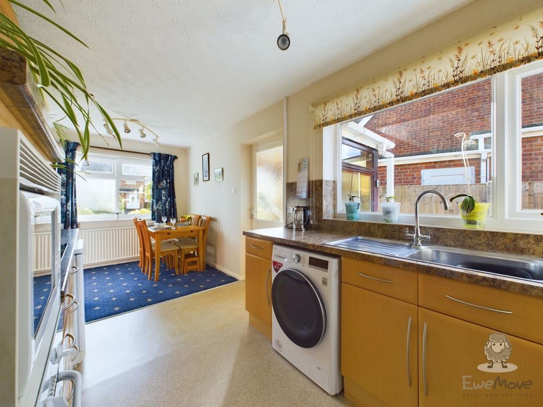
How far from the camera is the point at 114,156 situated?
4.26 m

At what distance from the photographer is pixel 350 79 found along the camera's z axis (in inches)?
76.6

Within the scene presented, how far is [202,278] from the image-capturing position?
341 centimetres

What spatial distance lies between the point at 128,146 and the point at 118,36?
10.3 feet

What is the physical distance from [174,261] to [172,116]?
2173mm

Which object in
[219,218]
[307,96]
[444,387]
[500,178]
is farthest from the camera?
[219,218]

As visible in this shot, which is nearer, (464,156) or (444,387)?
(444,387)

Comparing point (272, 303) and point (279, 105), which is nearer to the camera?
point (272, 303)

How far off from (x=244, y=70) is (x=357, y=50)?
37.8 inches

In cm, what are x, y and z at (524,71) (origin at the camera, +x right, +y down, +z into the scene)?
(144, -75, 130)

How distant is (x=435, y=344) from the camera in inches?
40.8

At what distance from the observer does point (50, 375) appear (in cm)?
59

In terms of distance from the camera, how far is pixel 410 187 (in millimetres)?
1775

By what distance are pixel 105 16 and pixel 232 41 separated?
0.81m

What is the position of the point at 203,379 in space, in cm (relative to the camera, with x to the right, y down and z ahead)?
(-46, 120, 155)

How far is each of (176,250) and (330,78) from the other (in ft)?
10.4

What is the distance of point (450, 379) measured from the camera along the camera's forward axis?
100 centimetres

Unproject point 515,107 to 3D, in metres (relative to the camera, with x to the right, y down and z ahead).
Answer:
(1.41, -0.55, 1.31)

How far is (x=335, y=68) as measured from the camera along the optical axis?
6.63ft

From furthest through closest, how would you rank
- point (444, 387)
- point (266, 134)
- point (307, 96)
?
point (266, 134) > point (307, 96) > point (444, 387)

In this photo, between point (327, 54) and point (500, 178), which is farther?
point (327, 54)

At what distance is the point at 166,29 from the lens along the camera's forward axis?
1.57 m

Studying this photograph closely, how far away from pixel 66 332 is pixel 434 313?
1671 millimetres
